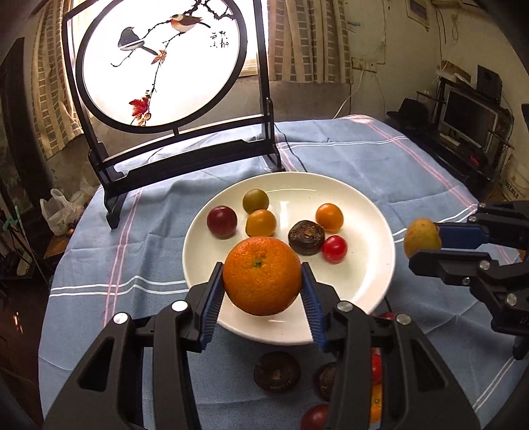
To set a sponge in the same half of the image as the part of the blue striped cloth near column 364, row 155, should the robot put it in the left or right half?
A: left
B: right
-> B
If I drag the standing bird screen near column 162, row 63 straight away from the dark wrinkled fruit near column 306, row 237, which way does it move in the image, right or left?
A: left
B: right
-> A
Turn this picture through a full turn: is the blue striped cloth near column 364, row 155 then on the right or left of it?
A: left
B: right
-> B
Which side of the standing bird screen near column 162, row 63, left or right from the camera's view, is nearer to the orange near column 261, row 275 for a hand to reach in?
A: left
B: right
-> B
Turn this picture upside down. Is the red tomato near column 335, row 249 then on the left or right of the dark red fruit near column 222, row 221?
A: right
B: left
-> B
